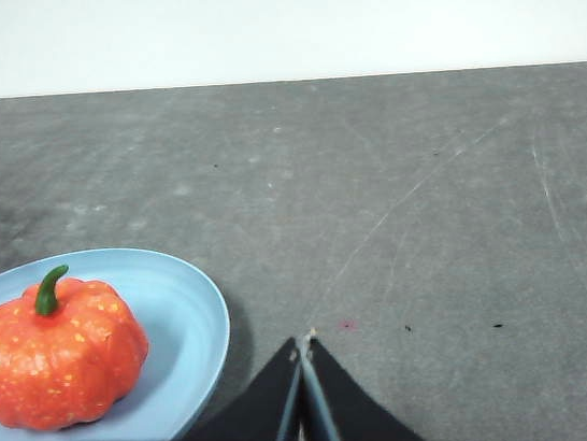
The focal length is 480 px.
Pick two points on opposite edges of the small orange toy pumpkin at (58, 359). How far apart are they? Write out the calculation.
Real span: about 7.5 cm
Edge pixels: (18, 298), (98, 418)
Apparent span = sqrt((98 - 18)^2 + (418 - 298)^2) = 144 px
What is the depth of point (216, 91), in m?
0.698
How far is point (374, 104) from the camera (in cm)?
60.8
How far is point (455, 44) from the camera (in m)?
0.680
